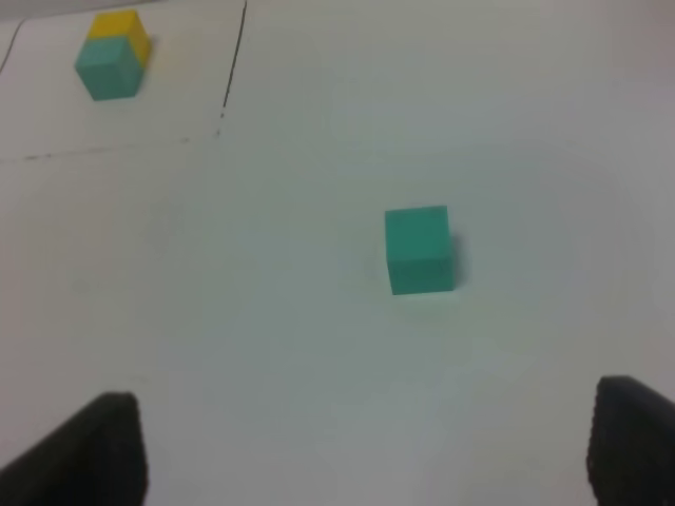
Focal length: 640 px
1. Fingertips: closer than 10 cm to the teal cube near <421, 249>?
no
